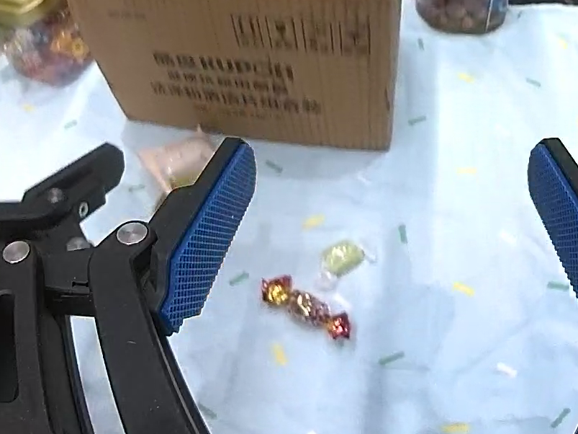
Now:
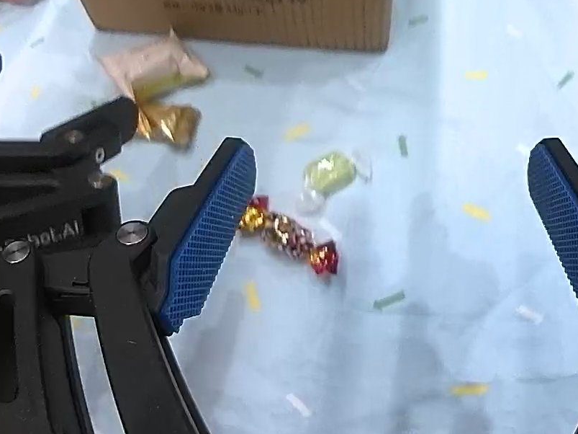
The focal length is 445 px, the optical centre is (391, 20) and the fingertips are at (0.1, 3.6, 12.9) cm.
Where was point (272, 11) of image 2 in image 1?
[290, 118]
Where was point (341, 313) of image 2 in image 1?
[352, 368]
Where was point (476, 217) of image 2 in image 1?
[464, 292]
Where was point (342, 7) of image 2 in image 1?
[351, 118]
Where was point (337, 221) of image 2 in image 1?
[348, 296]
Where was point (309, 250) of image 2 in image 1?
[327, 320]
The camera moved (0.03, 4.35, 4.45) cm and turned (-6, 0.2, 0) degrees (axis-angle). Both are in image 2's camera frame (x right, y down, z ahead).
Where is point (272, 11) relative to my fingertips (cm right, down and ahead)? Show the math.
Match in image 1: (290, 118)
Lens distortion: too large to triangulate
Depth ≈ 26.9 cm
Right of the camera ≈ -7.4 cm
Down from the camera ≈ -0.6 cm
Offset = (right, down, depth) - fingertips = (-7.4, -0.6, 26.9) - (0.1, 3.6, 12.9) = (-7.5, -4.2, 14.0) cm
Between the fingers? no
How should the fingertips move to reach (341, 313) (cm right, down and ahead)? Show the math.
Match in image 1: (352, 368)
Lens distortion: too large to triangulate
Depth ≈ 17.7 cm
Right of the camera ≈ -2.4 cm
Down from the camera ≈ 13.9 cm
Offset = (right, down, depth) - fingertips = (-2.4, 13.9, 17.7) - (0.1, 3.6, 12.9) = (-2.5, 10.3, 4.8) cm
Between the fingers? no
